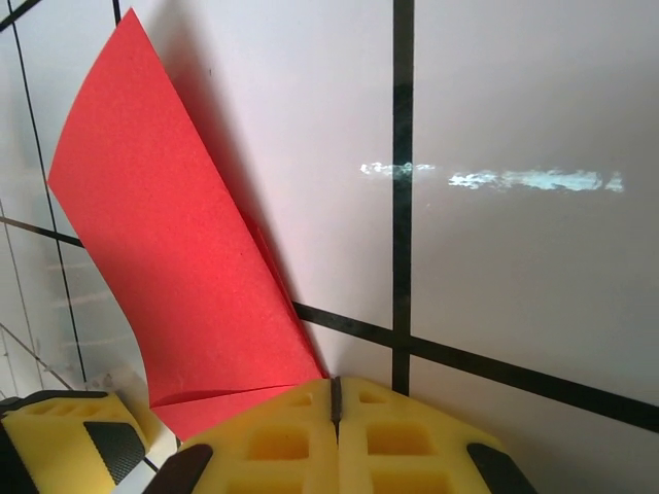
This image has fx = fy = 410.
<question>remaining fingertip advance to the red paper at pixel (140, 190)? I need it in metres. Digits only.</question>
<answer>0.050</answer>
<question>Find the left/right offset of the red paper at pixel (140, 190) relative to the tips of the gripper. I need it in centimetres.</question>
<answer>left by 6.0</answer>
